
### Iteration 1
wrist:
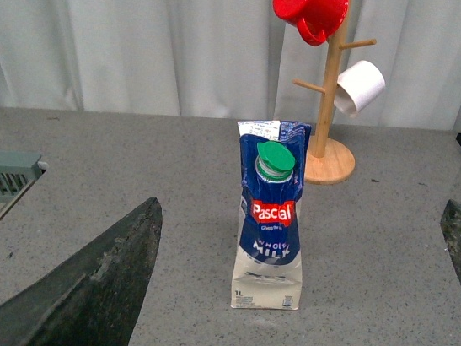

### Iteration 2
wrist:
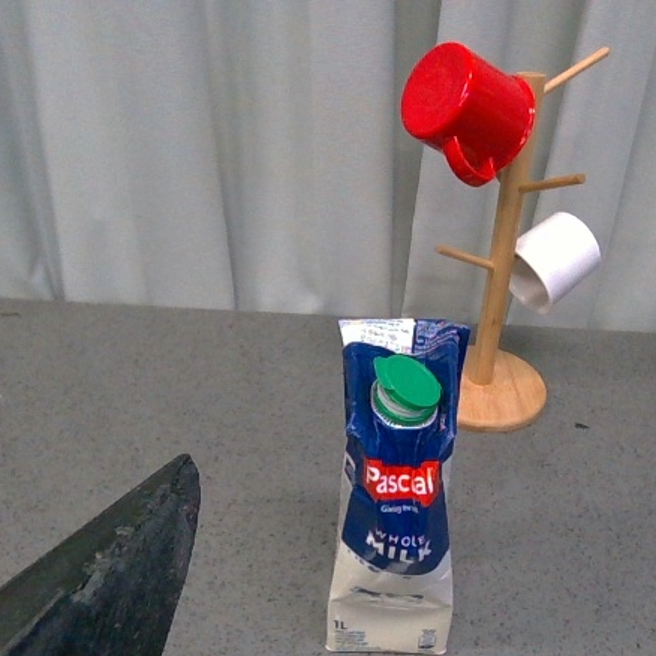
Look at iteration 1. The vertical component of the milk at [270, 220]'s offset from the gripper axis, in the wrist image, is 0.116 meters down.
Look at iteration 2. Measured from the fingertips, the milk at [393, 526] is 0.177 meters away.
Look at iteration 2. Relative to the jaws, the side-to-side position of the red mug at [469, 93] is 0.041 meters right.
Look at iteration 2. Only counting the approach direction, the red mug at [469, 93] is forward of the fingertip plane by 0.336 meters.
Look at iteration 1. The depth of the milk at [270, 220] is 0.268 meters.
